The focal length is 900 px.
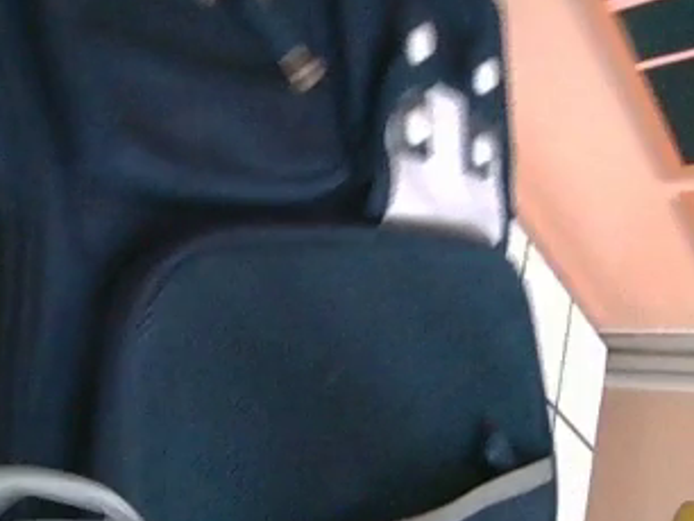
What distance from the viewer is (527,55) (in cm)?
56.3

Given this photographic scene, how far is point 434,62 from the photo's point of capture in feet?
1.244

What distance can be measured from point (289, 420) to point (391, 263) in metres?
0.076

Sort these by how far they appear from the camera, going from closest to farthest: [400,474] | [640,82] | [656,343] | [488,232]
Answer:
[400,474], [488,232], [640,82], [656,343]

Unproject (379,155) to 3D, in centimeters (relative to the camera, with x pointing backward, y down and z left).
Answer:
(-33.2, -3.9, -1.1)

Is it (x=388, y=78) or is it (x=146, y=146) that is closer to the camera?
(x=146, y=146)

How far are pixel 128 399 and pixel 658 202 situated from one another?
0.537 m

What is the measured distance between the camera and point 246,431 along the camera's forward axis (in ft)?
0.862

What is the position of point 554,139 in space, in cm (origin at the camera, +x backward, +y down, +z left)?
(-63.2, -8.3, -13.8)

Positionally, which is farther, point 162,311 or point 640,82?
point 640,82

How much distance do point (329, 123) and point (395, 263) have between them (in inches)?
2.19

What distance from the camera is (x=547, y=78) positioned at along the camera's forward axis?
58.0cm

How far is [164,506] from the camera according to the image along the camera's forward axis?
236 millimetres

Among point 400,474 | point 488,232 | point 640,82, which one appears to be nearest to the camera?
point 400,474

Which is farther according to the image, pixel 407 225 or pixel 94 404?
pixel 407 225

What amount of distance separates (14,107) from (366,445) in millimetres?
160

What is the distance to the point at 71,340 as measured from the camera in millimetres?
234

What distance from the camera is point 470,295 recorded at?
37.3 centimetres

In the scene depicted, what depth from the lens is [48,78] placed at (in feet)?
0.779

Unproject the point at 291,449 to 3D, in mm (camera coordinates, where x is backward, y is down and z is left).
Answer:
(-278, 58, 18)

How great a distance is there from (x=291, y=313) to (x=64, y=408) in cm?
8.0

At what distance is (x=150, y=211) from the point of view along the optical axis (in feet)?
0.841

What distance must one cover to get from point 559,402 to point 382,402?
18.13 inches
